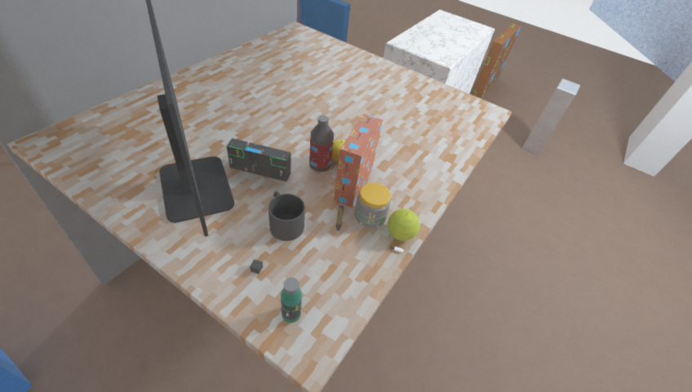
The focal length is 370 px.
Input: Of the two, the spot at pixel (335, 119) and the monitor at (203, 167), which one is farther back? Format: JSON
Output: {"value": "spot at pixel (335, 119)"}
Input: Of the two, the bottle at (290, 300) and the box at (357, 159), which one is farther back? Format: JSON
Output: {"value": "box"}
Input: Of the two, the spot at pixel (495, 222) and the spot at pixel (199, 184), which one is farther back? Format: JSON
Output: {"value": "spot at pixel (495, 222)"}
